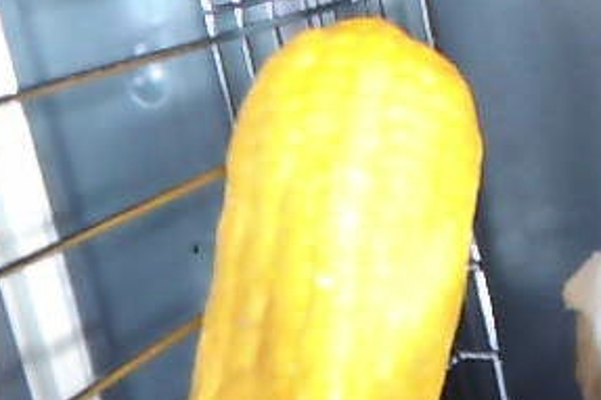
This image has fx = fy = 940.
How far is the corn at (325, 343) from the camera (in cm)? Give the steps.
Physical size ≈ 4.2 cm
Opposite edges: (201, 320), (450, 367)
Size in the image = sqrt((450 - 201)^2 + (367 - 320)^2) = 253 px
Depth = focal length * physical size / size in the image = 940 * 4.2 / 253 = 15.6 cm
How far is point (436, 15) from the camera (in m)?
0.314
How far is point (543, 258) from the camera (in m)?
0.322
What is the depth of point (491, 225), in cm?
32.7
